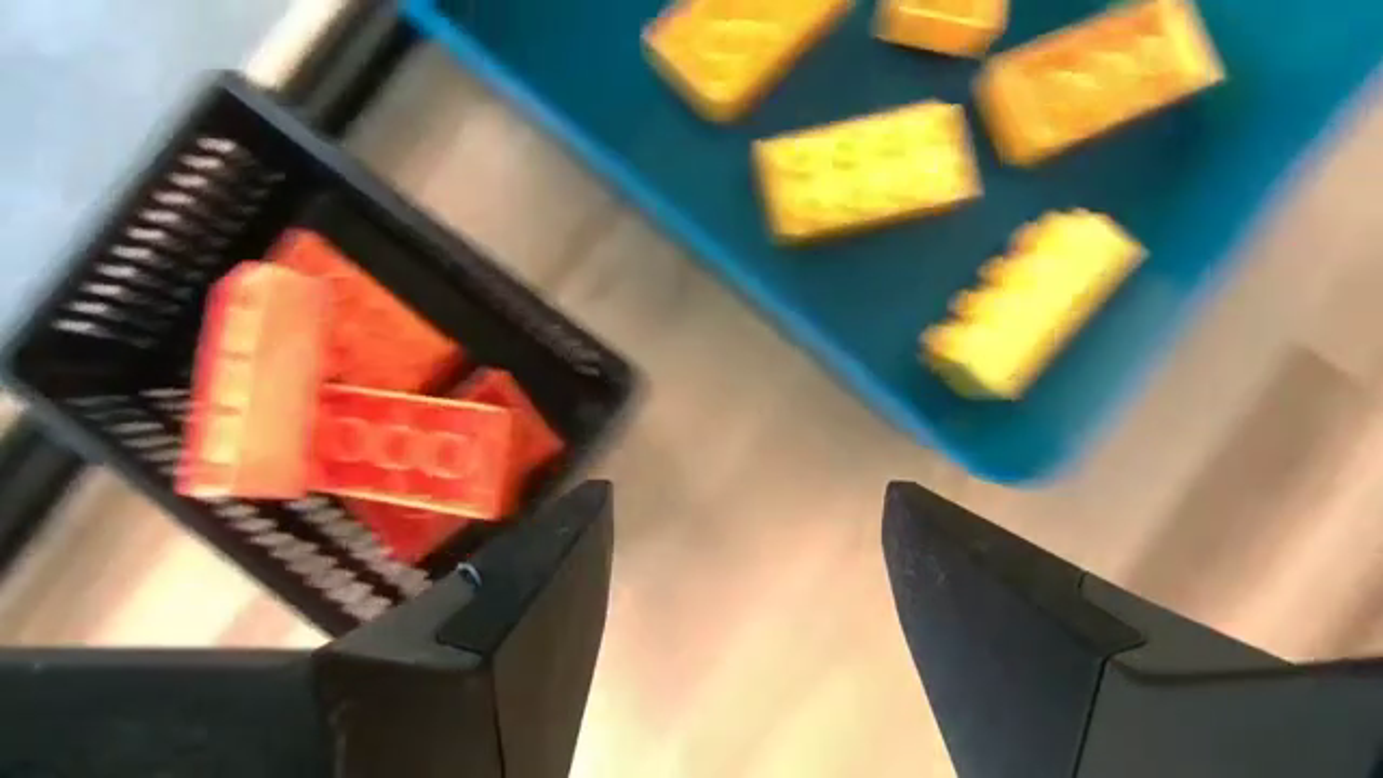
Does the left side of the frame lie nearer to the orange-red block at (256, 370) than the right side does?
yes
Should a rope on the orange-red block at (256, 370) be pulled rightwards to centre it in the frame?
yes
